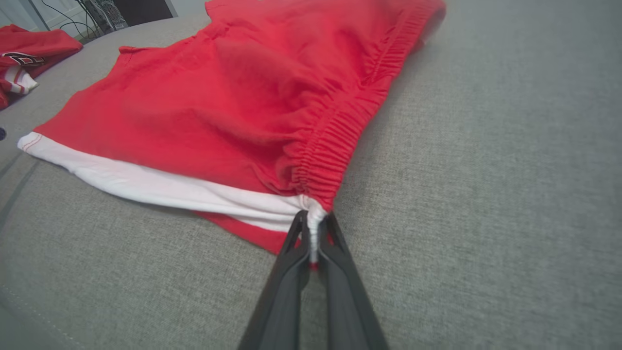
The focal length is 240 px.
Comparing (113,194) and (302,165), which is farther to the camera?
(113,194)

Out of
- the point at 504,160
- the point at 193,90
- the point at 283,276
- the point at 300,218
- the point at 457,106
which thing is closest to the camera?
the point at 283,276

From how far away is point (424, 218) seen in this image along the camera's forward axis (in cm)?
10.6

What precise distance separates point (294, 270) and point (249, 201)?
5.8cm

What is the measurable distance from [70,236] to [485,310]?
21.6 cm

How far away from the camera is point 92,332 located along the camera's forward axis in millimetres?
107

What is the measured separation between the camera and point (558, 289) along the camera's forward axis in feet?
0.273

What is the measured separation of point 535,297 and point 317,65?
0.149 meters

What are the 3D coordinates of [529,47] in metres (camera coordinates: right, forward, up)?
(0.161, 0.168, 0.093)

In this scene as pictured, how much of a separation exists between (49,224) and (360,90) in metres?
0.216

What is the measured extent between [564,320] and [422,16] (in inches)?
6.71

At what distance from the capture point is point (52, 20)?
1120mm

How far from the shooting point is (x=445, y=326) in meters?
0.084

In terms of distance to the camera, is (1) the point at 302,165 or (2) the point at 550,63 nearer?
(1) the point at 302,165

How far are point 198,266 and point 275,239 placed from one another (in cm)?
4.0

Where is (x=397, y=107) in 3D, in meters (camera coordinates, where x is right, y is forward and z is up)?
(0.053, 0.146, 0.041)

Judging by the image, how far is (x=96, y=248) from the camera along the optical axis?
131mm

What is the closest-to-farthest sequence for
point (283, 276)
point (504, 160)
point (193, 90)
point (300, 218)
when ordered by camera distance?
1. point (283, 276)
2. point (300, 218)
3. point (504, 160)
4. point (193, 90)

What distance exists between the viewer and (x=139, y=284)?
0.114 metres

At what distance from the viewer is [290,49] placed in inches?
6.74

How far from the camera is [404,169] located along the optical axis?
0.121m

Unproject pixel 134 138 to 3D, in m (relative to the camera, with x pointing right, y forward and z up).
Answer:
(-0.120, 0.162, 0.024)
